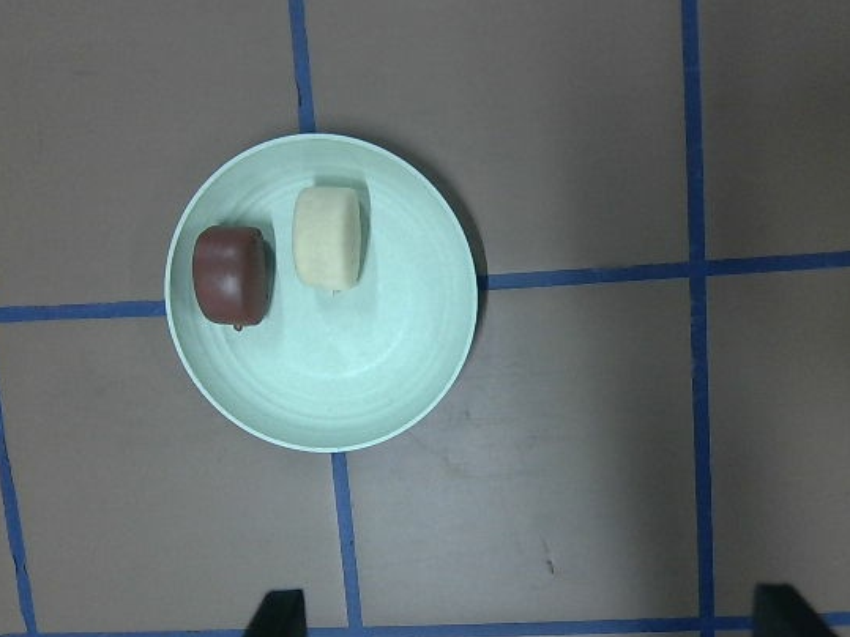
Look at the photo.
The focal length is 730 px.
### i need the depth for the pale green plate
48.7 cm

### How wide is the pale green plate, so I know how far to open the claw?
19.9 cm

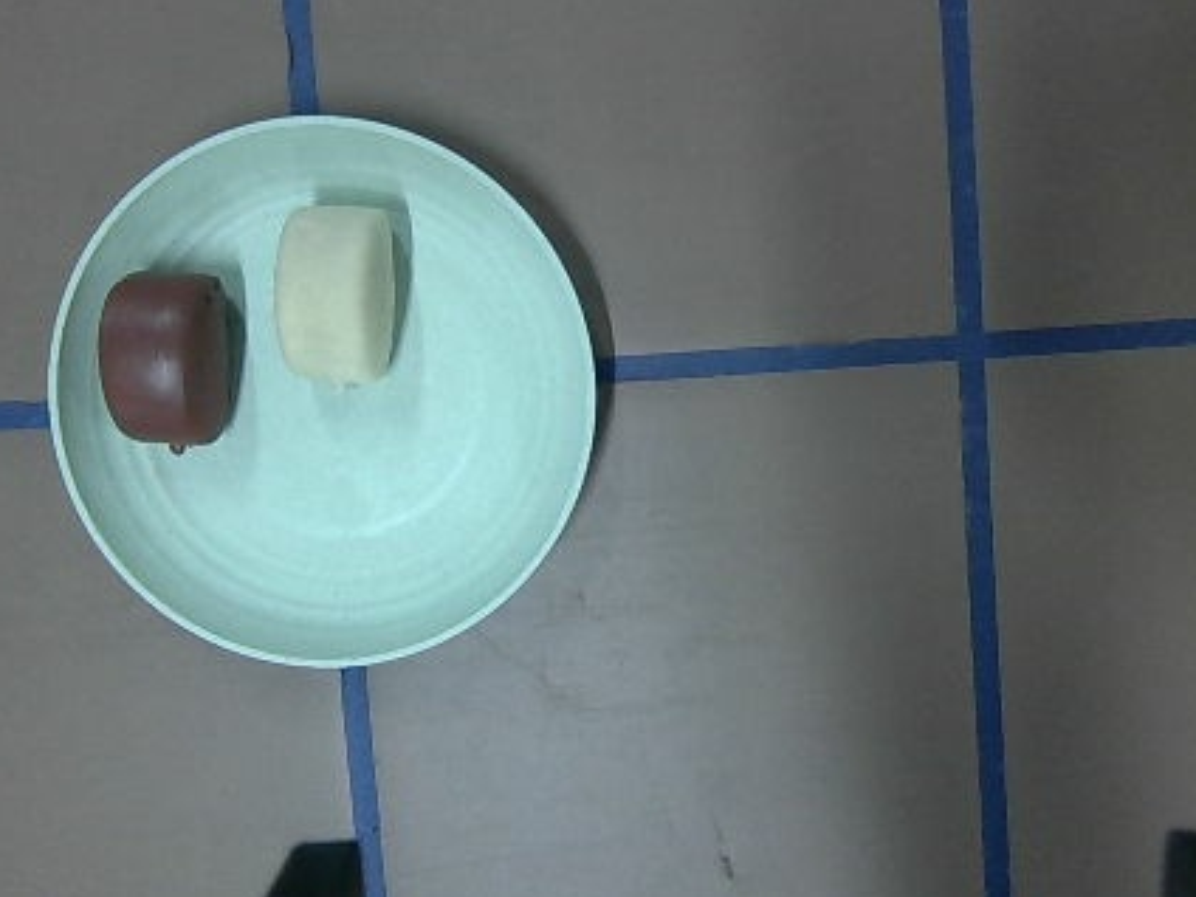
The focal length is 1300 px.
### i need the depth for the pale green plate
49.9 cm

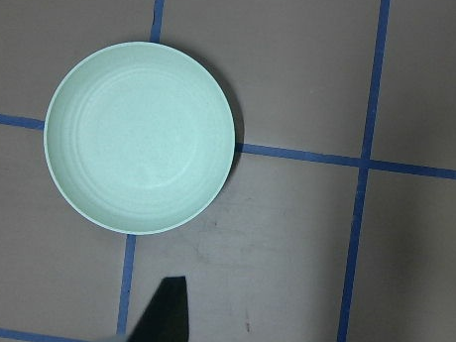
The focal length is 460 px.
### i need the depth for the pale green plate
50.0 cm

